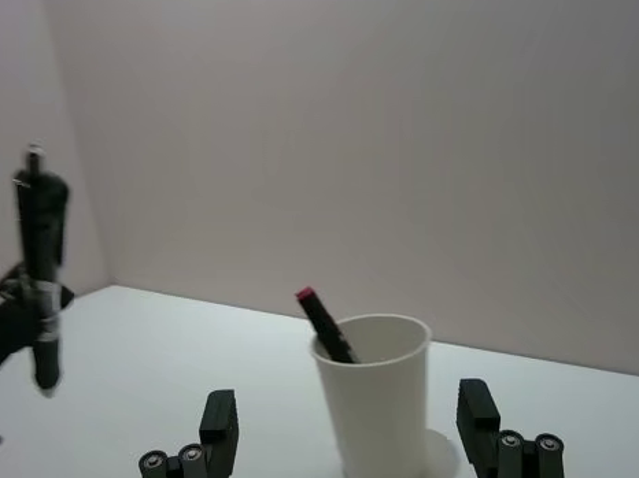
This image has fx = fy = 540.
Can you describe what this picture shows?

A white cup holding a dark pen-like stick with a red end stands on a white table between two black gripper fingers, with a blurry dark device off to the left.

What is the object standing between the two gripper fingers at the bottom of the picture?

A white cup

From the camera, how far is the pen holder seen at <379, 401>? Use inches.

14.2 inches

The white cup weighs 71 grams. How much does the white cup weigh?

The white cup weighs 71 grams.

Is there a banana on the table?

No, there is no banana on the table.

Range to point <158, 189>? Use inches.

32.5 inches

